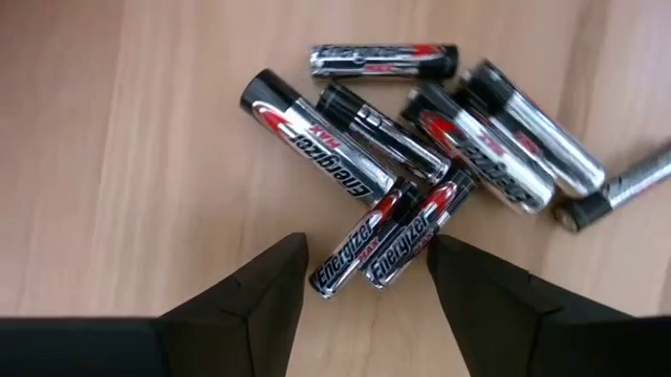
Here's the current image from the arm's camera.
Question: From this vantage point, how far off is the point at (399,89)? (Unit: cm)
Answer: 10.6

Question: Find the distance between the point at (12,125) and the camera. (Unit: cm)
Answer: 10.4

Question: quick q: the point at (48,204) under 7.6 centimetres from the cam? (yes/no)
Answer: No.

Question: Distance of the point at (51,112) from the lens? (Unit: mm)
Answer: 104

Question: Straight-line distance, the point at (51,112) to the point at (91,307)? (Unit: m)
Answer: 0.063

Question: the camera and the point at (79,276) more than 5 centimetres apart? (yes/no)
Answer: Yes.

